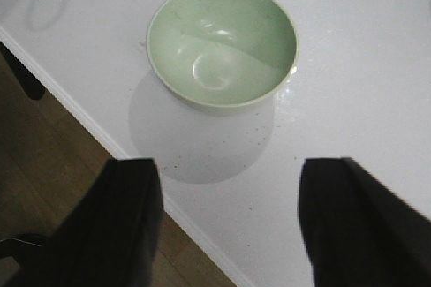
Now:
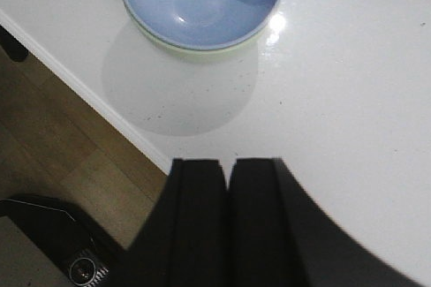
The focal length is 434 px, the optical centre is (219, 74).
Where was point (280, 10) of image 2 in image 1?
[295, 68]
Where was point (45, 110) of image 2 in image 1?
[57, 149]
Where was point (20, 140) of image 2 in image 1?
[30, 178]
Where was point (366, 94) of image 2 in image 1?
[380, 153]
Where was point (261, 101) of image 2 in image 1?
[276, 154]
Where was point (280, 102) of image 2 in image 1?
[295, 157]
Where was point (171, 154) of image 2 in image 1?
[186, 206]
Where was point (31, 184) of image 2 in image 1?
[37, 224]
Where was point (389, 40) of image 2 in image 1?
[404, 99]
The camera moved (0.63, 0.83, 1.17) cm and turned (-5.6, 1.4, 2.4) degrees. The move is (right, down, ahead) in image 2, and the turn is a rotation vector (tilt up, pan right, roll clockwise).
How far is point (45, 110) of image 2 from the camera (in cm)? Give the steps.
In image 1: (57, 149)
Lens distortion: small
Corrected for the turn = (57, 149) rotated by (5.6, -1.4, -2.4) degrees = (49, 113)
Disparity in x = 49 - 45 = 4 px, too small to triangulate
Estimated depth ≈ 112.8 cm
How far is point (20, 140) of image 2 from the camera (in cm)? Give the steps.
In image 1: (30, 178)
Lens distortion: small
Corrected for the turn = (30, 178) rotated by (5.6, -1.4, -2.4) degrees = (25, 143)
Disparity in x = 25 - 20 = 5 px, too small to triangulate
Estimated depth ≈ 109.3 cm
